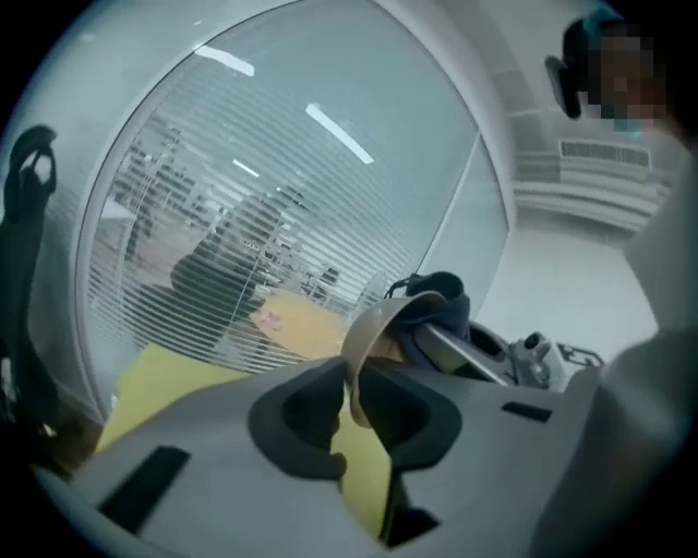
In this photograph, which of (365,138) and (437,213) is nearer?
(365,138)

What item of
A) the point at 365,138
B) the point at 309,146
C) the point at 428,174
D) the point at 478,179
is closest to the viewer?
the point at 309,146

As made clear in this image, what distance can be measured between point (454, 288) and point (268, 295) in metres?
0.426

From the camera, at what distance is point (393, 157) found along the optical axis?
459 mm

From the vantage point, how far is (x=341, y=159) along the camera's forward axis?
395 mm

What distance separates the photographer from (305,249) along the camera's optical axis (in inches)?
16.88

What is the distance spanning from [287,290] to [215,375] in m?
0.317

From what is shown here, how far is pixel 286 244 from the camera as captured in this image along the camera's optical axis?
402mm

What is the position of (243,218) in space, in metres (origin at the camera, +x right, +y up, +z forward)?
(-0.250, 0.139, 0.336)

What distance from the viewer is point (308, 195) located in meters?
0.388

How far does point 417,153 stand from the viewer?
0.494 meters

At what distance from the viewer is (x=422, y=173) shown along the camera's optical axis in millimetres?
530

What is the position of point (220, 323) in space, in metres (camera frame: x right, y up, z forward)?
(-0.352, -0.125, 0.374)

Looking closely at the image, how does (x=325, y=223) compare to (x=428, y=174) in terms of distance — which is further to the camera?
(x=428, y=174)

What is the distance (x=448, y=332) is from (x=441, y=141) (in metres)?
0.804

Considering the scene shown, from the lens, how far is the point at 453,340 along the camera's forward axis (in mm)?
122

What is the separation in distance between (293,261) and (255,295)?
139 millimetres
